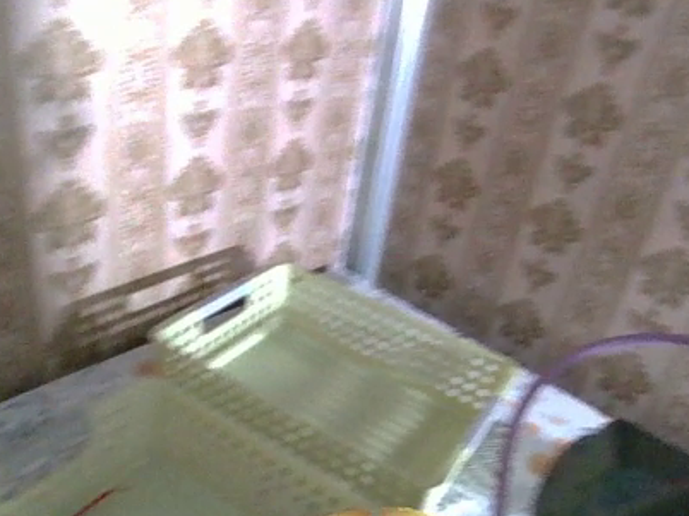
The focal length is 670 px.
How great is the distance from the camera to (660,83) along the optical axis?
66.4 cm

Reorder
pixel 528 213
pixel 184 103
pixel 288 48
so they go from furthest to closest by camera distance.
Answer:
pixel 528 213
pixel 288 48
pixel 184 103

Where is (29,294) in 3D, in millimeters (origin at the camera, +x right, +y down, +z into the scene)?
(-285, 33, 611)

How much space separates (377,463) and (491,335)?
416mm

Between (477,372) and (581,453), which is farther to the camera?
(477,372)

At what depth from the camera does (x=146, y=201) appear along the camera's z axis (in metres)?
0.671

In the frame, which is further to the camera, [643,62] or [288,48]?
[288,48]

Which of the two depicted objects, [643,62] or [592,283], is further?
[592,283]

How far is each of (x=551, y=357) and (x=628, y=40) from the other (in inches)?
14.81

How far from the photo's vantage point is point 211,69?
0.668 metres

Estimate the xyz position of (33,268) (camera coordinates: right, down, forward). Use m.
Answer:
(-0.278, 0.010, 0.604)

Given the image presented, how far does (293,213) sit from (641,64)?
1.406ft

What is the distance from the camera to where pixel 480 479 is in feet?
2.015

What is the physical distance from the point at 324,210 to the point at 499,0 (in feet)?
1.090

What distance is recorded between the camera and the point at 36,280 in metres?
0.612

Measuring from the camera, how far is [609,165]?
2.354 feet

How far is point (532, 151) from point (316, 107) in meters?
0.258

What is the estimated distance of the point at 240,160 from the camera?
74.8 centimetres

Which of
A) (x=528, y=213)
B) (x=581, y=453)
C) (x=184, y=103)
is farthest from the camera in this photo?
(x=528, y=213)

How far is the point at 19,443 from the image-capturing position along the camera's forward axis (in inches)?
22.40

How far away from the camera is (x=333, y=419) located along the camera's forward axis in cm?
65.4

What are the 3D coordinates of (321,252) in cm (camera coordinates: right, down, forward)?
(-3.2, -0.6, 93.4)

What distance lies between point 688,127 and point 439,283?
1.218 feet
